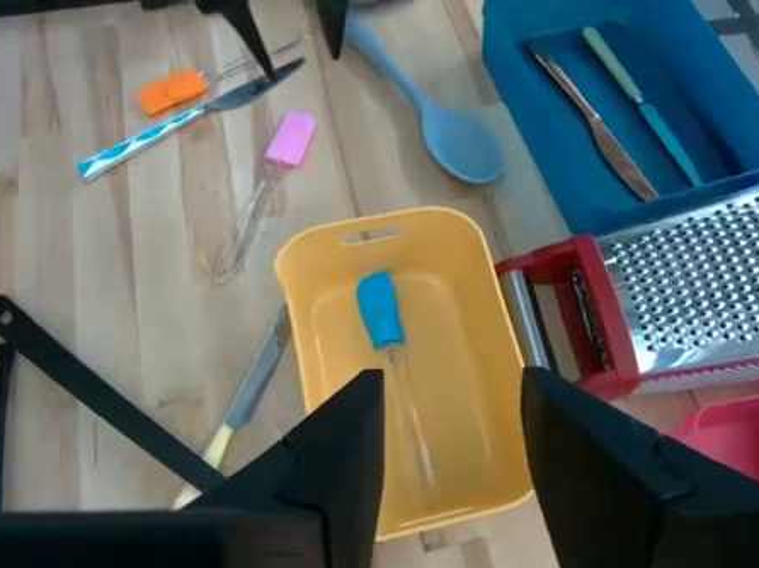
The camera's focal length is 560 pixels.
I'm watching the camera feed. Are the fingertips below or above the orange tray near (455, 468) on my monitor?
Above
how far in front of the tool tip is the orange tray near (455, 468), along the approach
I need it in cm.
About 23.2 cm
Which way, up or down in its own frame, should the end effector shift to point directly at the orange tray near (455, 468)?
Down
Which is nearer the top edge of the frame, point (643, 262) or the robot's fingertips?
Point (643, 262)
